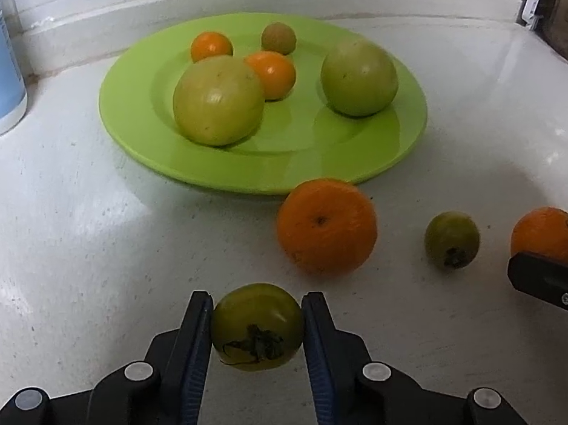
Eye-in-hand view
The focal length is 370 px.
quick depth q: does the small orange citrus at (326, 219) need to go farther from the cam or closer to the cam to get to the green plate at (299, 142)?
Farther.
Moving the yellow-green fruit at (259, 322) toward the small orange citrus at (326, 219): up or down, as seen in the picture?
Up.
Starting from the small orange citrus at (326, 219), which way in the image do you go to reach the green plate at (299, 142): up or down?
Up.
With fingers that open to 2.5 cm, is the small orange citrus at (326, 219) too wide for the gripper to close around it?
Yes.
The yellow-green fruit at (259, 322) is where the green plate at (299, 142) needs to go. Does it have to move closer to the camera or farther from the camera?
Closer.
